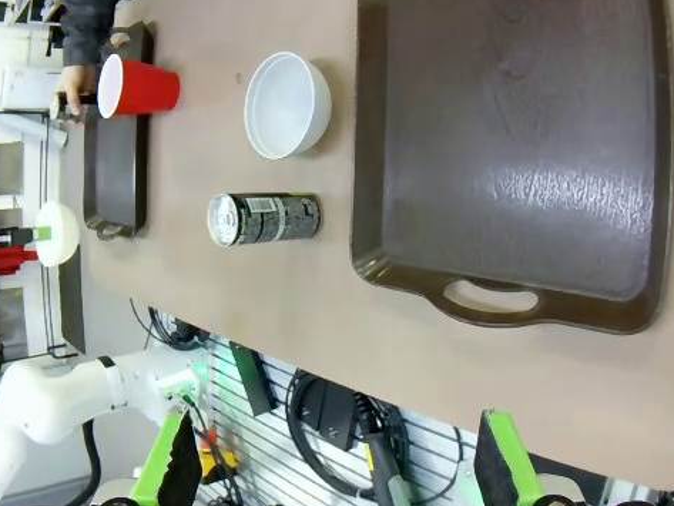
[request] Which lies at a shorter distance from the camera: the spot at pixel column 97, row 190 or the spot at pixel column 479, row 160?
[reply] the spot at pixel column 479, row 160
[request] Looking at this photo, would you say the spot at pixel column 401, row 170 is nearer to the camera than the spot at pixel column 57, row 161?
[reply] yes
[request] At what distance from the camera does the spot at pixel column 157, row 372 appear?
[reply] 99.5 cm
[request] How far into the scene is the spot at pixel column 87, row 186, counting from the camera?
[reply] 102.0 cm
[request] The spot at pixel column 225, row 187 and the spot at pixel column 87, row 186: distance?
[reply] 51.3 cm
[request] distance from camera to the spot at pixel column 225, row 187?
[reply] 68.5 cm
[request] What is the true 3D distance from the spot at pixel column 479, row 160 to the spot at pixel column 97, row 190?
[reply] 87.3 cm
